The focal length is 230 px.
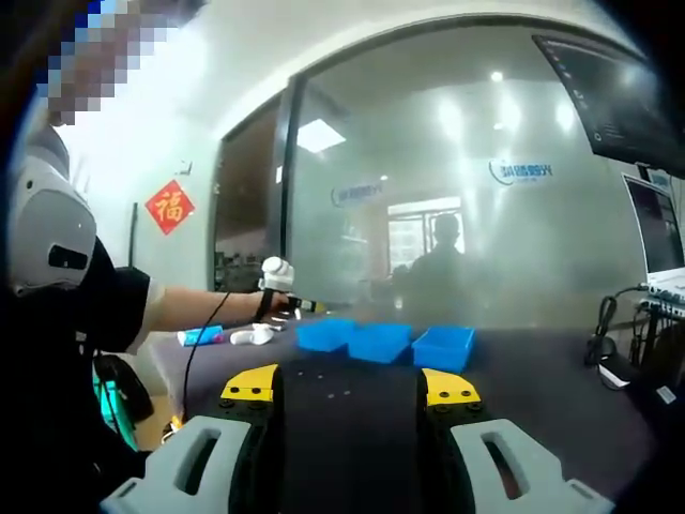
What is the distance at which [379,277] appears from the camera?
0.84 meters

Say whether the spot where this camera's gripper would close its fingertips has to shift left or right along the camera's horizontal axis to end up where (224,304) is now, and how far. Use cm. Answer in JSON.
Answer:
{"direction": "left", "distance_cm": 26.0}

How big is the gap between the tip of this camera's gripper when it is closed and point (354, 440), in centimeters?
17.6

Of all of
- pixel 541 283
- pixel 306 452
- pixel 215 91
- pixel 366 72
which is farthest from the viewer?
pixel 215 91

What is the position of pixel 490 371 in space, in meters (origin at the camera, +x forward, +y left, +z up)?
(0.346, -0.265, -0.210)

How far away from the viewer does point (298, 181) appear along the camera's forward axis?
1.06 metres

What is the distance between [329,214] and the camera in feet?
3.14

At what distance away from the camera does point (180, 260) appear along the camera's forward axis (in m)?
1.36

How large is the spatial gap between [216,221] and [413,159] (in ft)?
5.28

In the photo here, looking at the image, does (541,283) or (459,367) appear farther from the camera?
(541,283)

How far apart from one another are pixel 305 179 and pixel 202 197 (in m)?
1.11

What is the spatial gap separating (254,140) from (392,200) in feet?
4.10

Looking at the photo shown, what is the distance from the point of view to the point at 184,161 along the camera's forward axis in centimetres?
133.1

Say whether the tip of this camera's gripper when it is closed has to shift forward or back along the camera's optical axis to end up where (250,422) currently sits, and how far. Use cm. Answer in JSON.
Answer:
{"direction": "back", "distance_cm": 7.1}

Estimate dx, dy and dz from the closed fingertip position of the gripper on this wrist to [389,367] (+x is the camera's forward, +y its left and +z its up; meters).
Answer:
(0.307, -0.061, -0.163)

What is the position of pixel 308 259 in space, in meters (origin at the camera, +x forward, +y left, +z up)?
(1.015, 0.206, 0.016)

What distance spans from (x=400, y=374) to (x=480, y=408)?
378 mm

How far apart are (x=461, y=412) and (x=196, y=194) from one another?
2011 millimetres

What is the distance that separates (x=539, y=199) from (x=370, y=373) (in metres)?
0.73

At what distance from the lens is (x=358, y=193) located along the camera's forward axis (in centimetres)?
88.3

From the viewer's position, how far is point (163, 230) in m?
1.24

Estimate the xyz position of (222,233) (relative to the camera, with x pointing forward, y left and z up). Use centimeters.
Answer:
(156.9, 104.7, 23.2)

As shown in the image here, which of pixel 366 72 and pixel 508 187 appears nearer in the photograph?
pixel 508 187

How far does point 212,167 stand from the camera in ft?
5.08

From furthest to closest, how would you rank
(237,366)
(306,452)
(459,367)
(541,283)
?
(541,283) → (237,366) → (459,367) → (306,452)

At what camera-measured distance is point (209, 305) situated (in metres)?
0.35
